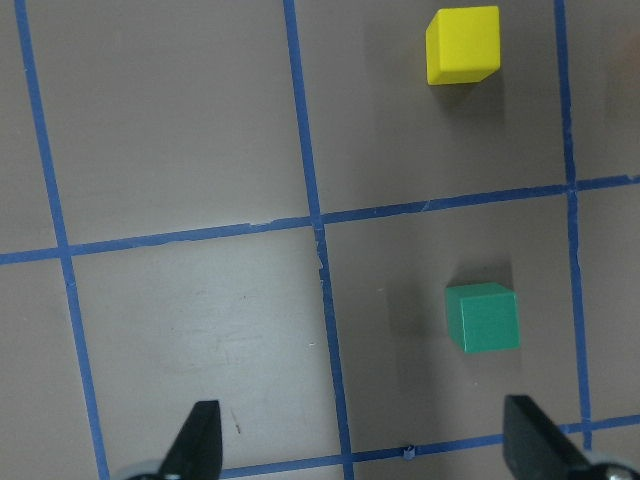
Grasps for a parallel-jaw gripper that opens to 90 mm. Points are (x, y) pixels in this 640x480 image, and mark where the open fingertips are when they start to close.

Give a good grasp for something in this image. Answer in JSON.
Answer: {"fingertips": [[432, 313], [522, 315]]}

